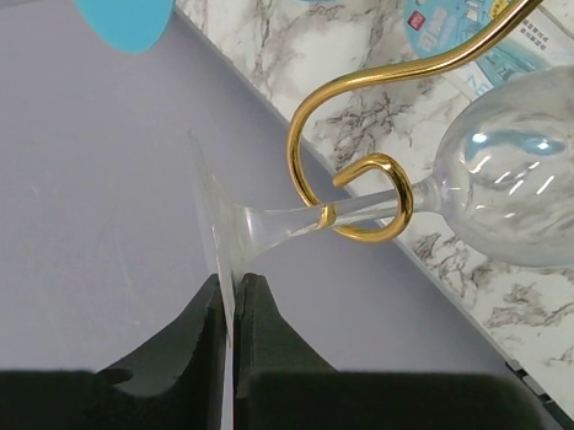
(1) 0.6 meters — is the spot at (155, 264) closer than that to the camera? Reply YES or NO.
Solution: YES
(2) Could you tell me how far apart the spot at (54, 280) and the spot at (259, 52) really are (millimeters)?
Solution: 308 millimeters
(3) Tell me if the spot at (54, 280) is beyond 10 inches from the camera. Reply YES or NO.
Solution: YES
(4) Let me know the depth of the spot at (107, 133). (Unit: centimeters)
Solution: 49.6 centimeters
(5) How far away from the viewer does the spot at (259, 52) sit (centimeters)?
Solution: 51.6 centimeters
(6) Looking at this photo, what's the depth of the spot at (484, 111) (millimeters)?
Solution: 157 millimeters
